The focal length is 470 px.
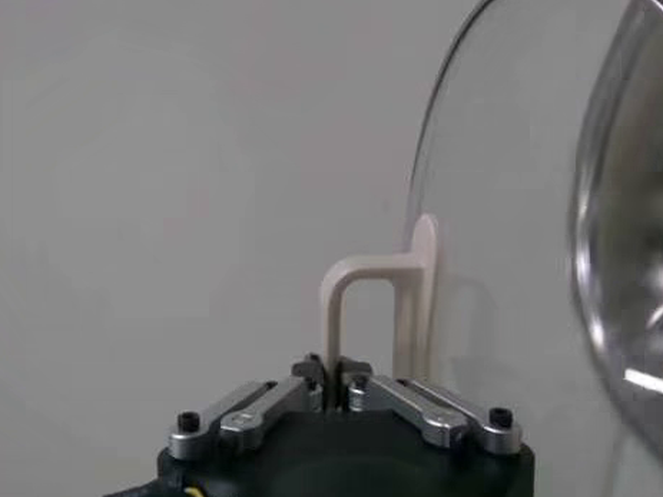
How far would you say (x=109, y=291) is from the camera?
0.545 meters

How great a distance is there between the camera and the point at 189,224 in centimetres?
52.7

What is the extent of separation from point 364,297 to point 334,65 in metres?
0.257

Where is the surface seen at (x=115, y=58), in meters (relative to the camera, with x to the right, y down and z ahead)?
(-0.244, -0.214, 0.517)

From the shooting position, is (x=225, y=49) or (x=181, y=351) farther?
(x=181, y=351)

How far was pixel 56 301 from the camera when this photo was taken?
55.0cm

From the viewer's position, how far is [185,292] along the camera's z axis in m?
0.538

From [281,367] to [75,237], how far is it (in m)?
0.290

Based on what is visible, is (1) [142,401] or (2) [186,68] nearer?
(2) [186,68]

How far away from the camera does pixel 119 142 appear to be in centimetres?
52.5

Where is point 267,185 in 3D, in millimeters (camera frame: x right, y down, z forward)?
(-73, -70, 523)

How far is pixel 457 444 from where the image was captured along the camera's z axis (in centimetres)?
15.3

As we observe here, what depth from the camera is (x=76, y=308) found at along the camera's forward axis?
550mm

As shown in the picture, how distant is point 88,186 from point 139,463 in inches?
13.50

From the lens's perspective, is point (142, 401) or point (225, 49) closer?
point (225, 49)

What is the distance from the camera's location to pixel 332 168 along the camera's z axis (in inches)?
20.60

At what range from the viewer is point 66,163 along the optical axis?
1.753ft

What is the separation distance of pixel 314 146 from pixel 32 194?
343 millimetres

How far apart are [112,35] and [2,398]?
0.465 metres

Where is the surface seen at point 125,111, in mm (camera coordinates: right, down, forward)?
(-234, -156, 521)

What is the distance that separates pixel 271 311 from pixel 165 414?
187 mm
